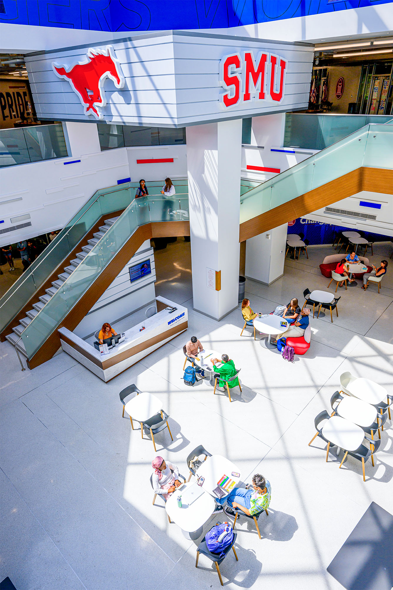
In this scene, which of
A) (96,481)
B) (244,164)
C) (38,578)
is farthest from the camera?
(244,164)

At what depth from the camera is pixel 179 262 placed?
13930mm

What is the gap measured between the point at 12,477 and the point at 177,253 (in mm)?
10204

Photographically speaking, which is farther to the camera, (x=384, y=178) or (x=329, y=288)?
(x=329, y=288)

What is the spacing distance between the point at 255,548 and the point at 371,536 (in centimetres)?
163

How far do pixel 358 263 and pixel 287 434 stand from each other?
6.92m

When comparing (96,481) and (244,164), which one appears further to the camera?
(244,164)

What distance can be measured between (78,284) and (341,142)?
6883mm

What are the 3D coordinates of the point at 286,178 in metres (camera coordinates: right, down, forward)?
(2.15, -2.81, 8.73)

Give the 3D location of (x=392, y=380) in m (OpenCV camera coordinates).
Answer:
(4.25, 1.86, 7.86)

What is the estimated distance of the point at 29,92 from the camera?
13.6 m

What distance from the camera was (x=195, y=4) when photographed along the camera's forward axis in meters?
9.51

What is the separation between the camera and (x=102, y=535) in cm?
529

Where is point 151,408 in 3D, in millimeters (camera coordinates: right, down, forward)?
(-809, 2054, 6594)

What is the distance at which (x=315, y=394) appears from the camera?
7.60 metres

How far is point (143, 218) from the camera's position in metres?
9.98

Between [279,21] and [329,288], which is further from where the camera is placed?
[329,288]

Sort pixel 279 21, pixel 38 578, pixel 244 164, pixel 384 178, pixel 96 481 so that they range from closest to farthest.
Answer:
1. pixel 38 578
2. pixel 96 481
3. pixel 384 178
4. pixel 279 21
5. pixel 244 164

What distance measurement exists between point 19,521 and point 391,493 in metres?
5.77

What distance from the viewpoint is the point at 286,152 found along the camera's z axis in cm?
1044

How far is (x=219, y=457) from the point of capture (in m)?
5.69

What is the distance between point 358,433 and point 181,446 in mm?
3034

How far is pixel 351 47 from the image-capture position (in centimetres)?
958
